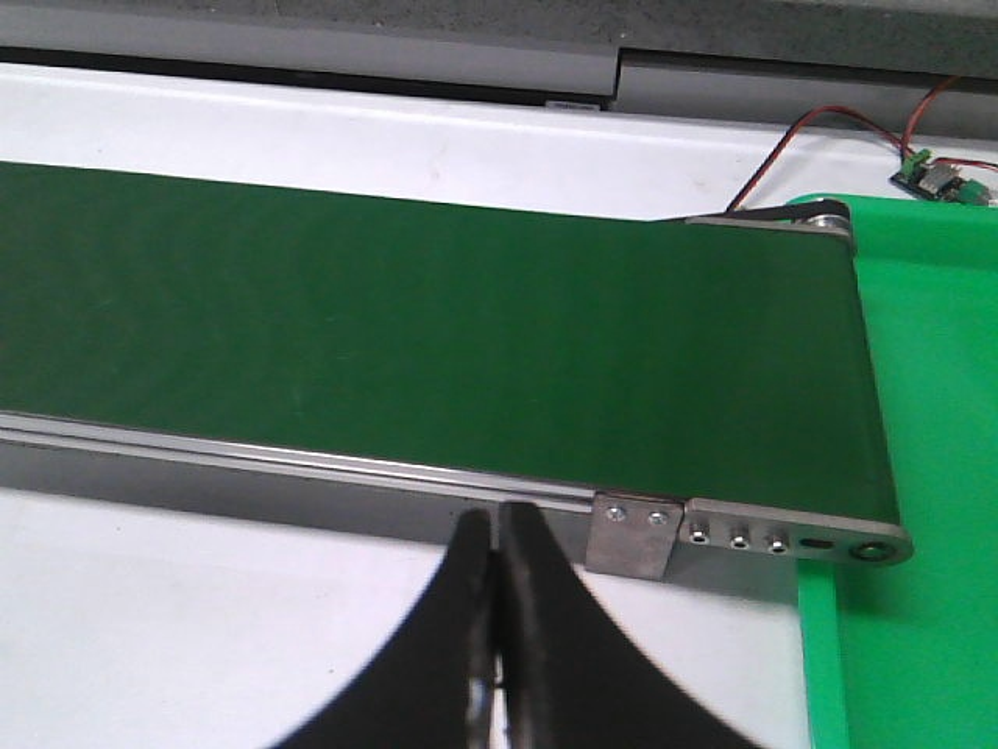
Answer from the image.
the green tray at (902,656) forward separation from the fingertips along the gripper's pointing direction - 15.0 cm.
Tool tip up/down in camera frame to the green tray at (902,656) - Down.
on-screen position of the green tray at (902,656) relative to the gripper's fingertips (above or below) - Below.
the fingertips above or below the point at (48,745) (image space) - Above.
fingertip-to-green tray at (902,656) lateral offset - 15.8 cm to the right.
